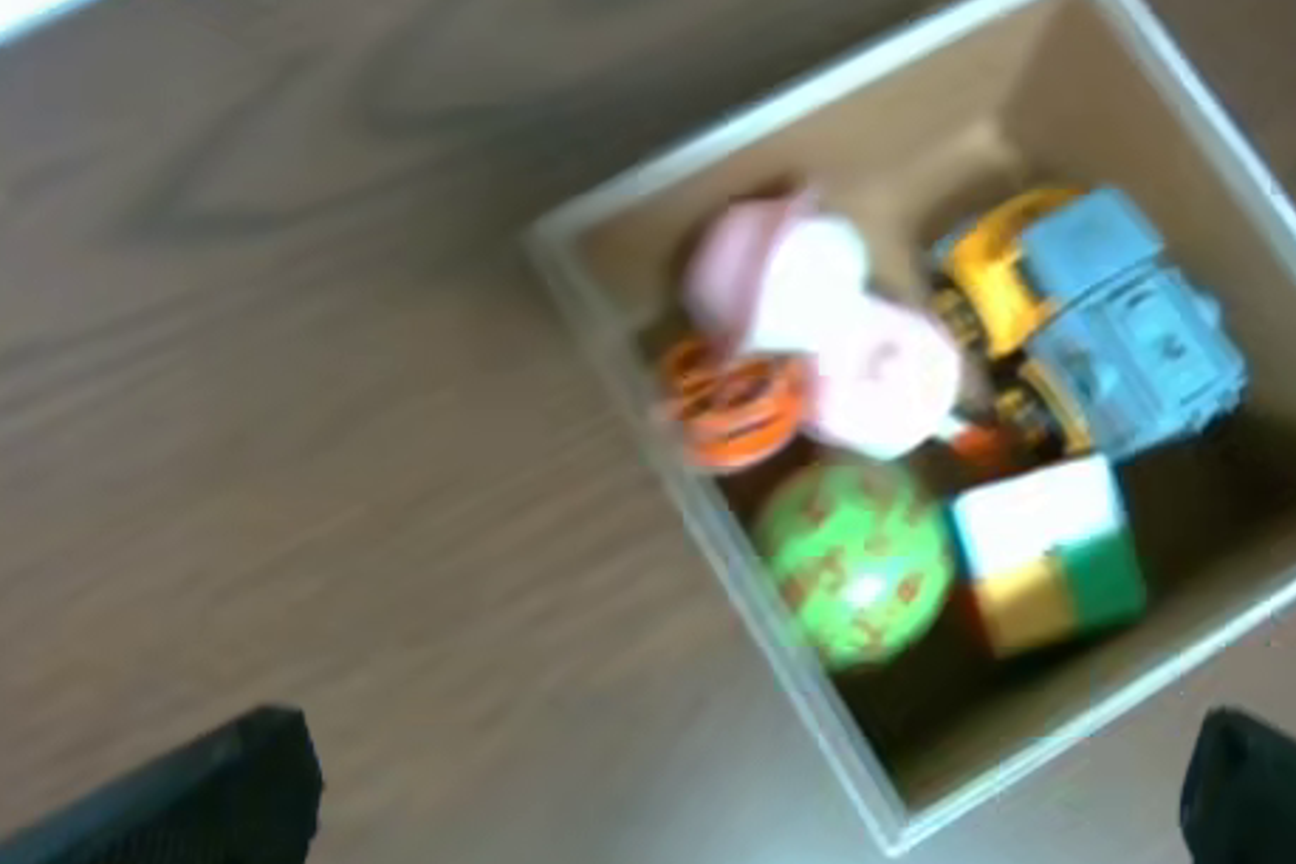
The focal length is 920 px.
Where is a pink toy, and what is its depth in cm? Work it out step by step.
Pixel: (775, 278)
Edge pixels: (686, 277), (867, 270)
Size in the image = √((867 − 686)² + (277 − 270)²) = 181 px
True size ≈ 5.7 cm
Distance from the camera = focal length × true size ÷ size in the image = 920 × 5.7 ÷ 181 = 29.0 cm
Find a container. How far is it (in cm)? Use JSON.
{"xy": [1026, 88], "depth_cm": 33.0}
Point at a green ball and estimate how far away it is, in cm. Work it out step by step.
Pixel: (851, 532)
Edge pixels: (816, 465), (905, 644)
Size in the image = √((905 − 816)² + (644 − 465)²) = 200 px
True size ≈ 6.0 cm
Distance from the camera = focal length × true size ÷ size in the image = 920 × 6.0 ÷ 200 = 27.6 cm
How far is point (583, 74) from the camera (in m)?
0.376
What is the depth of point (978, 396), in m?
0.344
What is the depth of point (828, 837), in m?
0.320
